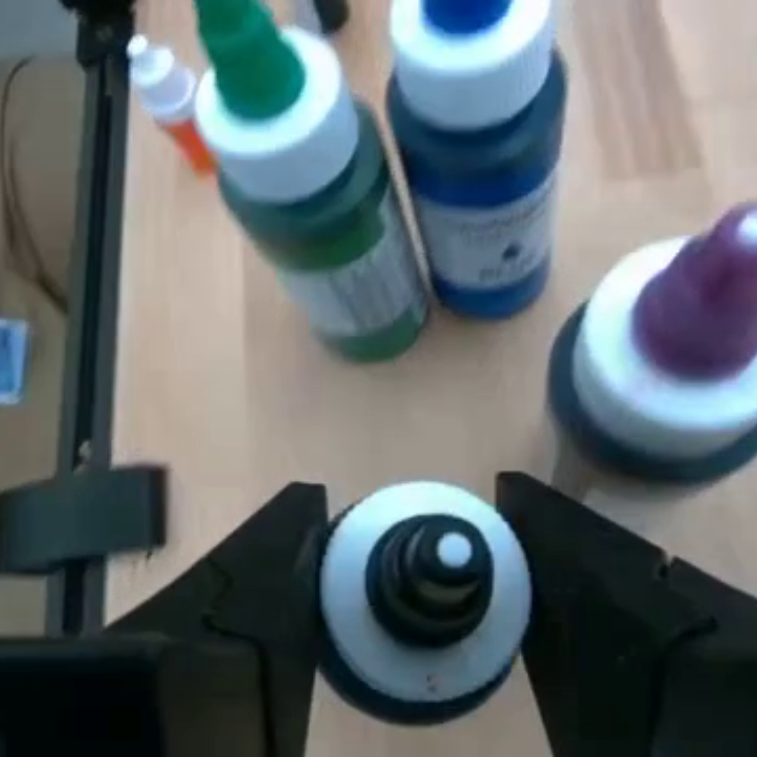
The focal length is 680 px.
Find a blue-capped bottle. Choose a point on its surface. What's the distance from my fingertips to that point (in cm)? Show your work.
Where the fingertips would meet: pixel (412, 498), depth ≈ 10.9 cm
Blue-capped bottle: pixel (476, 97), depth ≈ 11.6 cm
Forward = object depth − fingertip depth = 11.6 − 10.9 = 0.7 cm
Right of the fingertips ≈ 1.2 cm
Down from the fingertips ≈ -6.7 cm
Distance = √(forward² + right² + down²) = √(0.7² + 1.2² + (-6.7)²) = 6.8 cm
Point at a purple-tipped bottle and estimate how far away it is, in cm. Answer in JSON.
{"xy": [682, 348], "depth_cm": 8.3}
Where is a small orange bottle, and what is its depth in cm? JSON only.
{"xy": [162, 80], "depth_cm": 20.0}
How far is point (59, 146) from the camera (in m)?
0.545
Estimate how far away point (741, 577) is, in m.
0.163
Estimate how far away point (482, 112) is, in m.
0.119
